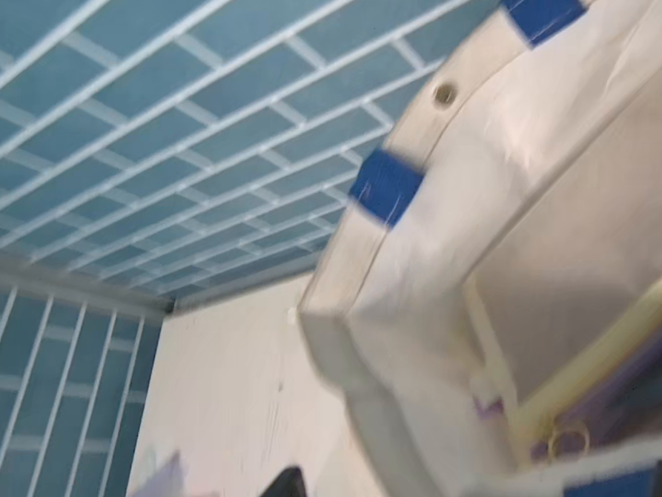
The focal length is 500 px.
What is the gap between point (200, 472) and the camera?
26.80 inches

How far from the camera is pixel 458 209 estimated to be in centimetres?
32.6

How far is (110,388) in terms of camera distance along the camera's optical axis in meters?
0.823

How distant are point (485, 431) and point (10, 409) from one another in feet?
2.157

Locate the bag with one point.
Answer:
(410, 276)

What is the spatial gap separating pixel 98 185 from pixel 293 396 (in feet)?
0.942

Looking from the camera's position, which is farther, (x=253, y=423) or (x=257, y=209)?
(x=253, y=423)

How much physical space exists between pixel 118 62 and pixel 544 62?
30.4 cm

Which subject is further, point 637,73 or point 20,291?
point 20,291

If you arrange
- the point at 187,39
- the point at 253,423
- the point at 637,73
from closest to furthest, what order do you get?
the point at 637,73 → the point at 187,39 → the point at 253,423

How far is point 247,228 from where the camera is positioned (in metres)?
0.640

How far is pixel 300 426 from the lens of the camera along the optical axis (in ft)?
1.943

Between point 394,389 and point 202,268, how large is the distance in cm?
52.9

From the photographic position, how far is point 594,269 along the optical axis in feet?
0.890

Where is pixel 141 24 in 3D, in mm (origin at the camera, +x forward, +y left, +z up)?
(365, 119, 141)

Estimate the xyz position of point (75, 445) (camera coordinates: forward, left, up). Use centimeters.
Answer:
(78.6, 31.2, -23.2)

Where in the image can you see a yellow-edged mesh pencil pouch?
(633, 231)

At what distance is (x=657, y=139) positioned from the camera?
26.6cm

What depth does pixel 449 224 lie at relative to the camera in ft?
1.069
